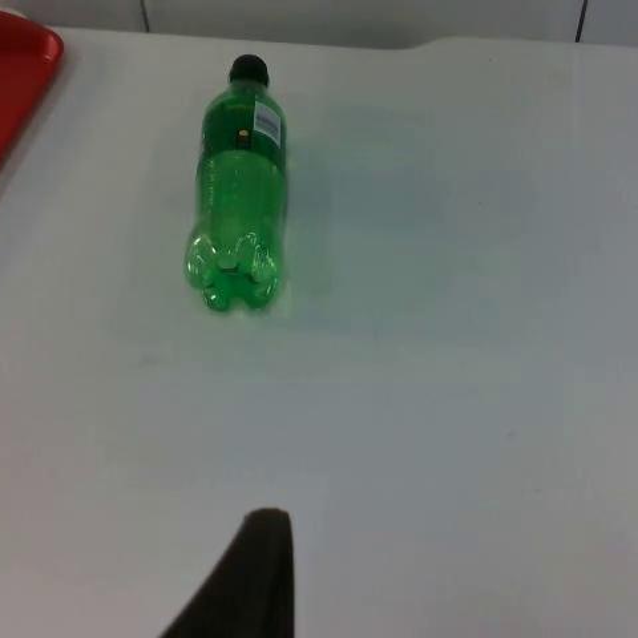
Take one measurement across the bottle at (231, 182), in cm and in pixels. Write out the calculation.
Real span ≈ 5.9 cm
Edge pixels: (197, 181), (286, 186)
Span in pixels = √((286 - 197)² + (186 - 181)²) = 89 px
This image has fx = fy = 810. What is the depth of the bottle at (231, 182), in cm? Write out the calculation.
Depth = focal length × real span / span in pixels = 810 × 5.9 / 89 = 53.7 cm
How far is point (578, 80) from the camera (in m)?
0.679
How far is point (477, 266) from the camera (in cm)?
54.2
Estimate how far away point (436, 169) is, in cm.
61.0
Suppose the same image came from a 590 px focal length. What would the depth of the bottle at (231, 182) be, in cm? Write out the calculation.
Depth = focal length × real span / span in pixels = 590 × 5.9 / 89 = 39.1 cm
